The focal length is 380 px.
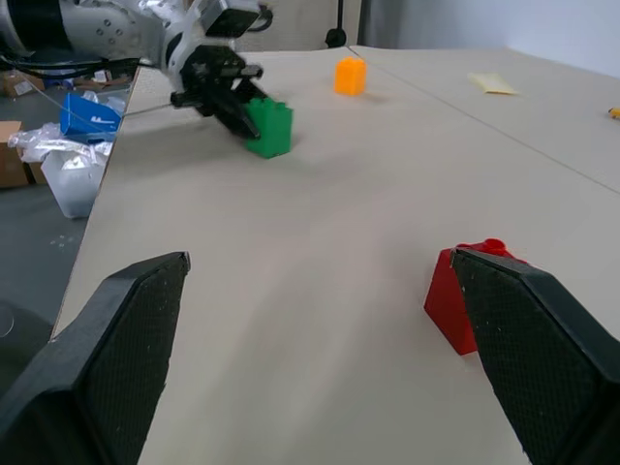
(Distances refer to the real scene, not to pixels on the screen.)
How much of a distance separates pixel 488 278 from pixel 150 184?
27.7cm

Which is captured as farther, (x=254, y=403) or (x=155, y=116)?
(x=155, y=116)

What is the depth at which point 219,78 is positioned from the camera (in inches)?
13.35

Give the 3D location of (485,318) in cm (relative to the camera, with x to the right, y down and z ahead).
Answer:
(4.1, 2.0, 8.7)

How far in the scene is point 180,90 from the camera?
35.2cm

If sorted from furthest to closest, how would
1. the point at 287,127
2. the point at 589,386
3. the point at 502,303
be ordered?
the point at 287,127 > the point at 502,303 > the point at 589,386

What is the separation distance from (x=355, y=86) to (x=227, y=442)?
46.1cm

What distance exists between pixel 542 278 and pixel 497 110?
1.551 ft

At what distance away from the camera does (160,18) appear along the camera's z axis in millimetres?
352

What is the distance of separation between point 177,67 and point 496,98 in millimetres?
424

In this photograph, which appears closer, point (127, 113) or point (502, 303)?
point (502, 303)

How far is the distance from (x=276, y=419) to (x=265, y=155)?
9.13 inches

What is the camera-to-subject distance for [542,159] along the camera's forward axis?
35.4 cm

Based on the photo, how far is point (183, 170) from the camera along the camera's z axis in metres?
0.325

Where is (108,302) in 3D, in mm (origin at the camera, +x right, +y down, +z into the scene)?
(-35, 13, 69)

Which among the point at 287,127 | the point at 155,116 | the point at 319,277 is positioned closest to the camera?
the point at 319,277

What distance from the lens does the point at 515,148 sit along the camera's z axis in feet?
1.227

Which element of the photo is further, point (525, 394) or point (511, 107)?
point (511, 107)

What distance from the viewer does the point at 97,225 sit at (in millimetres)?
257

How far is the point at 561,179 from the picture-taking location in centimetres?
32.0

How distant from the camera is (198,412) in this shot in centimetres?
15.1

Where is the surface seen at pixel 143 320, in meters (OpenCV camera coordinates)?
(-0.031, 0.017, 0.074)

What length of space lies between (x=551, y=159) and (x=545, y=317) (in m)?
0.354
